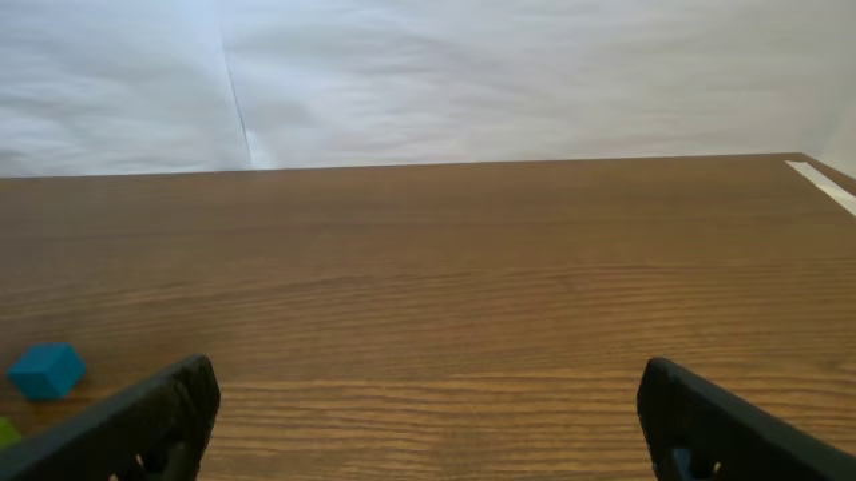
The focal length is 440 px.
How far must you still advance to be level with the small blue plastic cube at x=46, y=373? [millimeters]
Close to 142 mm.
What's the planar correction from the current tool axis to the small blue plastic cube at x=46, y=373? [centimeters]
You'd move 26.3 cm left and 14.5 cm down.
